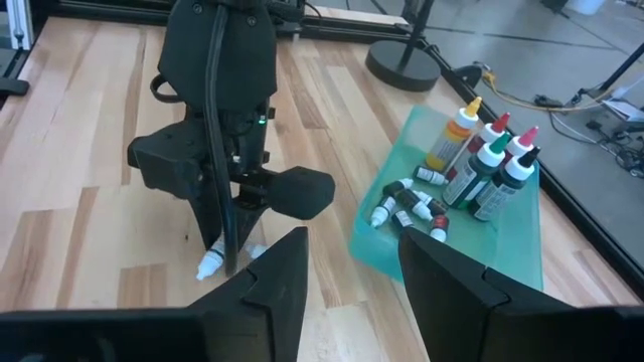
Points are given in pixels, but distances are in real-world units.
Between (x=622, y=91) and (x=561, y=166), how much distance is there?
1.491 metres

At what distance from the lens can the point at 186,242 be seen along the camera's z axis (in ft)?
1.066

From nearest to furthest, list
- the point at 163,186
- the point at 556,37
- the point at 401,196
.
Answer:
the point at 163,186 → the point at 401,196 → the point at 556,37

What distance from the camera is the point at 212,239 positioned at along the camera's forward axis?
313 millimetres

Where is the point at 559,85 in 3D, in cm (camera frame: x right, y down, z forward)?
(225.9, -92.5, 307.2)

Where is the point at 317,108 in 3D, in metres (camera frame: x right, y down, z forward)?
(-0.008, -0.121, 0.527)

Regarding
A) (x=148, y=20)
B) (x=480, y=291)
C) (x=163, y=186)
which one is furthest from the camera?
(x=148, y=20)

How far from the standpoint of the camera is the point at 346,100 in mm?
562

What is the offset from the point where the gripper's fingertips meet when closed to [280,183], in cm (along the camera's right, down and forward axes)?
(-4.3, -1.8, 14.3)

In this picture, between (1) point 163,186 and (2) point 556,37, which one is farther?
(2) point 556,37

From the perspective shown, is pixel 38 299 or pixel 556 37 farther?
pixel 556 37

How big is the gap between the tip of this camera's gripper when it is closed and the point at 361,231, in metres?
0.215

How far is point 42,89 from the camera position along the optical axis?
42.1 centimetres

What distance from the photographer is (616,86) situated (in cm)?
296.7

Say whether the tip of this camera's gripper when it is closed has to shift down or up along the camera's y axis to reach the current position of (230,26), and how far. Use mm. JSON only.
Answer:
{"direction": "up", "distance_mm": 103}

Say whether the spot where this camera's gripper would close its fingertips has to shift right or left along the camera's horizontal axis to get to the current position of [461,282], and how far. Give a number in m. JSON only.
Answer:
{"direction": "right", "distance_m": 0.018}

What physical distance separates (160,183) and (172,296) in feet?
0.395

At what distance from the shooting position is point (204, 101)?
0.597ft

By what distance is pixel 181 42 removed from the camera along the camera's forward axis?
171 mm

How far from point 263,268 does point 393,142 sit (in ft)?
1.521

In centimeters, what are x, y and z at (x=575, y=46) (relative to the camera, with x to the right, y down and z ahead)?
(307.4, -166.1, 393.0)

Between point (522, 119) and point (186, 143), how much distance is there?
2893 millimetres

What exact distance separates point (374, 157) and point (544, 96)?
313.1cm

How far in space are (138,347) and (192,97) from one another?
6.55 inches

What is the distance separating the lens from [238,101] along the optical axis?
19.3cm

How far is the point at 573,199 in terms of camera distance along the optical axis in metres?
0.489

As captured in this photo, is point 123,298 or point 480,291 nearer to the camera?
point 480,291
